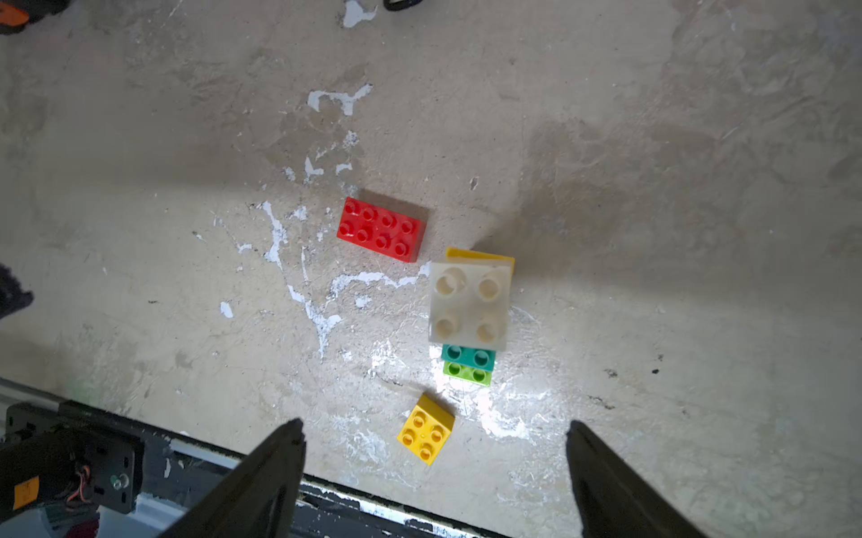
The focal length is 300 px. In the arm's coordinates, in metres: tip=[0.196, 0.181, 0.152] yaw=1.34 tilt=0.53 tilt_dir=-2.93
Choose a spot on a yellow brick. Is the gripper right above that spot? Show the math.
Yellow brick: pixel (426, 432)
Going straight down, the gripper lands at: (465, 359)
Error right in the image ≈ -0.033 m
Error up in the image ≈ -0.063 m
Image right, in the arm's axes = (cos(yaw), sin(yaw)) = (cos(1.34), sin(1.34)) = (0.229, 0.973)
Image up, in the arm's axes = (-sin(yaw), cos(yaw)) = (-0.973, 0.229)
Move = error right × image right + error up × image up = -0.033 × (0.229, 0.973) + (-0.063) × (-0.973, 0.229) = (0.054, -0.047) m
New position = tip + move = (0.196, 0.181) + (0.054, -0.047) = (0.250, 0.134) m
Length of the move = √(0.054² + (-0.047)²) = 0.072 m
Lined up (within 0.02 m)? 0.072 ≥ 0.02, so no
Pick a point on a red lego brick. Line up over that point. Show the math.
Red lego brick: pixel (375, 228)
Going straight down, the gripper lands at: (465, 359)
Error right in the image ≈ -0.074 m
Error up in the image ≈ 0.079 m
Image right, in the arm's axes = (cos(yaw), sin(yaw)) = (cos(1.34), sin(1.34)) = (0.229, 0.973)
Image up, in the arm's axes = (-sin(yaw), cos(yaw)) = (-0.973, 0.229)
Move = error right × image right + error up × image up = -0.074 × (0.229, 0.973) + 0.079 × (-0.973, 0.229) = (-0.094, -0.054) m
New position = tip + move = (0.196, 0.181) + (-0.094, -0.054) = (0.102, 0.127) m
Length of the move = √((-0.094)² + (-0.054)²) = 0.108 m
Lined up before moving (within 0.02 m)? 0.108 ≥ 0.02, so no
